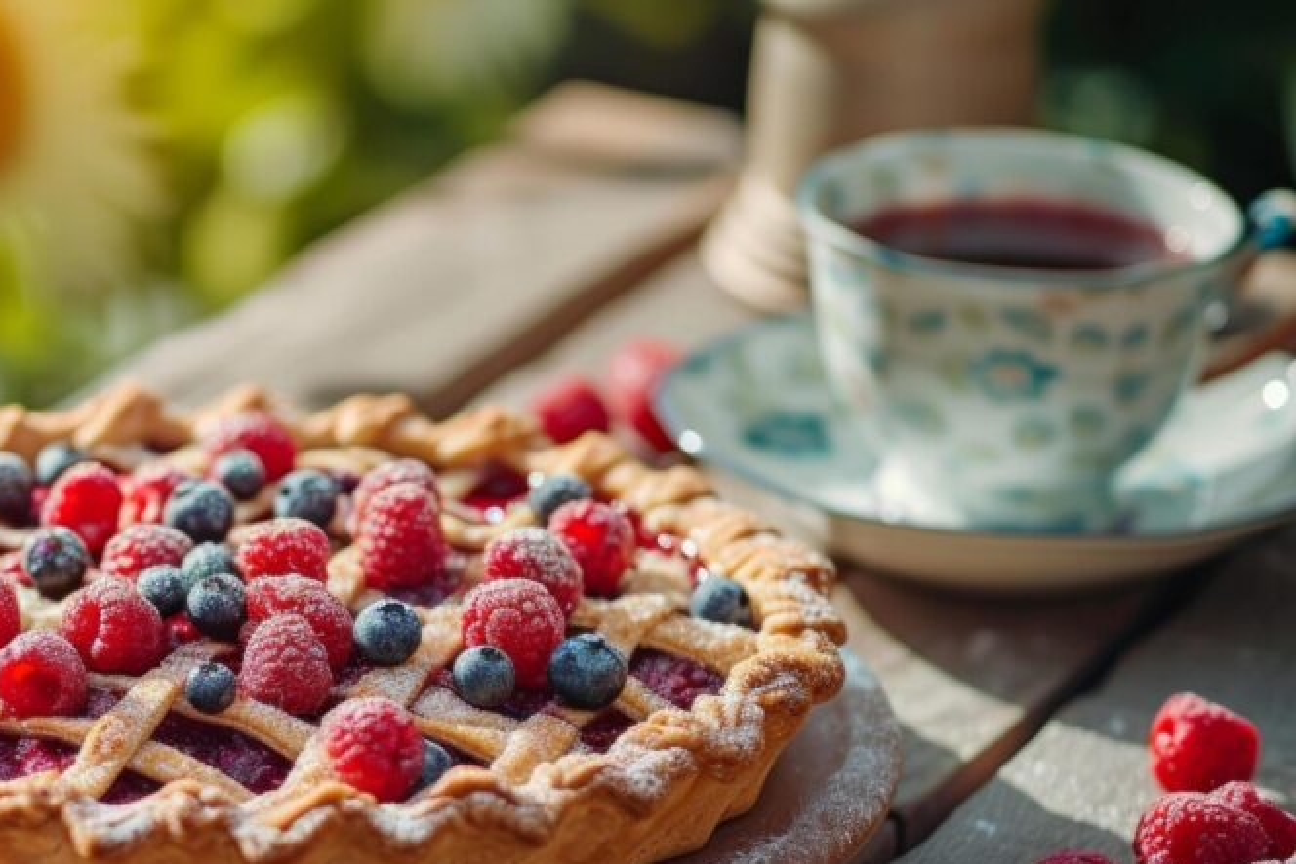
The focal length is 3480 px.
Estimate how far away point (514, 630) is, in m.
0.680
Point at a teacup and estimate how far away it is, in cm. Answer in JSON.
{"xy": [1013, 311], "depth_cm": 77.5}
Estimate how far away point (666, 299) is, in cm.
99.4
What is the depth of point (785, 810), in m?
0.680
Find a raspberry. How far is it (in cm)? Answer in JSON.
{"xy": [1193, 849], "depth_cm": 67.4}
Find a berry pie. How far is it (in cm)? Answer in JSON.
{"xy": [260, 667], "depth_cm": 66.8}
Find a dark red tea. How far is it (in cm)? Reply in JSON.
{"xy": [1019, 235], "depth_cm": 84.0}
